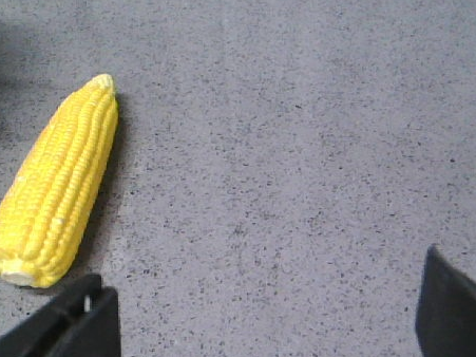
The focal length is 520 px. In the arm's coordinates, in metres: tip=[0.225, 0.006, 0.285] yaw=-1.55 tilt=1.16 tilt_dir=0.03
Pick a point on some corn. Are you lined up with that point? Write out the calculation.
Corn: pixel (39, 223)
Where the gripper would land if it went straight down: below the image
Gap right in the image ≈ -0.130 m
Gap up in the image ≈ 0.129 m
Image right, in the arm's axes = (cos(yaw), sin(yaw)) = (cos(-1.55), sin(-1.55)) = (0.021, -1.000)
Image up, in the arm's axes = (-sin(yaw), cos(yaw)) = (1.000, 0.021)
Move = gap right * image right + gap up * image up = -0.130 * (0.021, -1.000) + 0.129 * (1.000, 0.021) = (0.126, 0.133) m
Target = tip + move = (0.225, 0.006) + (0.126, 0.133) = (0.351, 0.139) m
Length of the move = sqrt(0.126^2 + 0.133^2) = 0.183 m
Lined up (within 0.02 m)? 0.183 >= 0.02, so no
